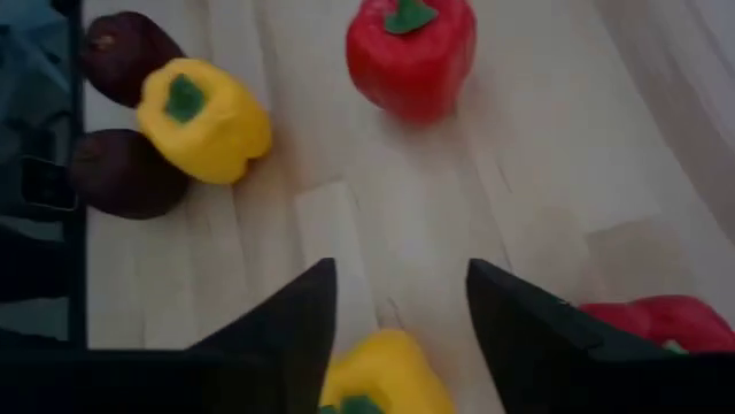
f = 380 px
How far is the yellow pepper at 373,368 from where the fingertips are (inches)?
3.6 inches.
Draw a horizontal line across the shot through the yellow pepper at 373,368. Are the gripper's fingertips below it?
No.
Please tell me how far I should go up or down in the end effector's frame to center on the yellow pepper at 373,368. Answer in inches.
Down: 3.1 inches.
